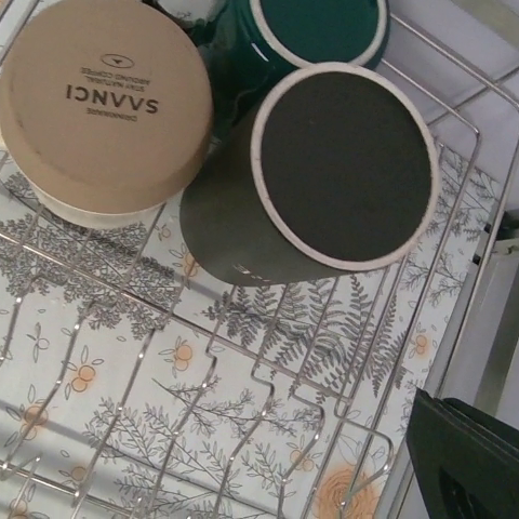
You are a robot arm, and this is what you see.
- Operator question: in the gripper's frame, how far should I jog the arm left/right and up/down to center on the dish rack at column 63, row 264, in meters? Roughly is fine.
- left 0.09 m, then down 0.05 m
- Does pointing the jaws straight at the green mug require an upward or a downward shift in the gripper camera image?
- up
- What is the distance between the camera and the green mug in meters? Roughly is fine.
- 0.20 m
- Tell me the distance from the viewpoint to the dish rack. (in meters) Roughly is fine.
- 0.28 m
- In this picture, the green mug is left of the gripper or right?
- right
